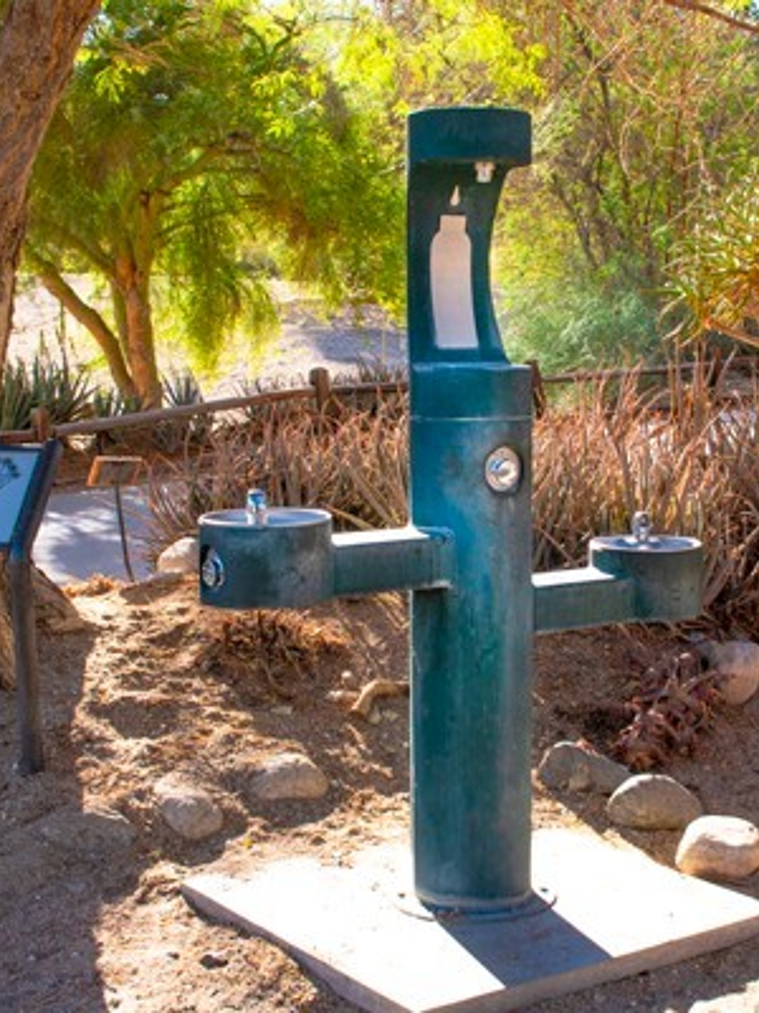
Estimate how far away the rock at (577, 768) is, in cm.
508.2
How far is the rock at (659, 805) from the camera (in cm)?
485.2
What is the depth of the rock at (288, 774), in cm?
481.6
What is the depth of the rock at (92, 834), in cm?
447.7
